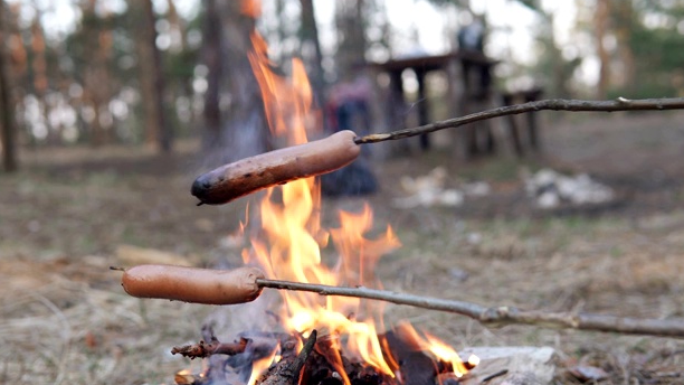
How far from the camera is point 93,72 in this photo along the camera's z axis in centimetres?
2853

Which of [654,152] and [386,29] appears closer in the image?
[654,152]

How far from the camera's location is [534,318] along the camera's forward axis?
1.14m

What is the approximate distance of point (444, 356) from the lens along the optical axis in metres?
2.23

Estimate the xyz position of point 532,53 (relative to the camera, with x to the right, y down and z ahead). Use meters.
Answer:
(16.93, -12.36, 55.47)

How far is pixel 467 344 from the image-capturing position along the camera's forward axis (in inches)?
122

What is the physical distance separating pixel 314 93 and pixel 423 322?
574 centimetres

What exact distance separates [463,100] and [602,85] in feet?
55.8

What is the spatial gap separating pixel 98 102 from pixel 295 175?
1153 inches

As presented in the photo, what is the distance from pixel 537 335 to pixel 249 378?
1867mm

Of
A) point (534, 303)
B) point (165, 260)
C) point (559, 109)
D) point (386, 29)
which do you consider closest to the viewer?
point (559, 109)

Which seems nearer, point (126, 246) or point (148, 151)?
point (126, 246)

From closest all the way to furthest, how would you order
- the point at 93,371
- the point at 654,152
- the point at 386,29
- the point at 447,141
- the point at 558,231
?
the point at 93,371 → the point at 558,231 → the point at 654,152 → the point at 447,141 → the point at 386,29

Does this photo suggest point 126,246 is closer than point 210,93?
Yes

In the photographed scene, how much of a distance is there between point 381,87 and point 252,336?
39.4 ft

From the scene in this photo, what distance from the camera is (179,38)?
93.5ft

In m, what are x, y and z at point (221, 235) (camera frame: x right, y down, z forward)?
(-1.33, 0.48, 6.88)

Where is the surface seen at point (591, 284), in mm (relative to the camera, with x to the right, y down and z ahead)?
(1718, 634, 4287)

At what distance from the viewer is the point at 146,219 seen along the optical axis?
7.84 m

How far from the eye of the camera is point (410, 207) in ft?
26.9

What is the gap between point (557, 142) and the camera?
17.5 meters

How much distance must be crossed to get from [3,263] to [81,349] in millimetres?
2146

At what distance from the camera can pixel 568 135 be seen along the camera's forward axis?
1848 cm
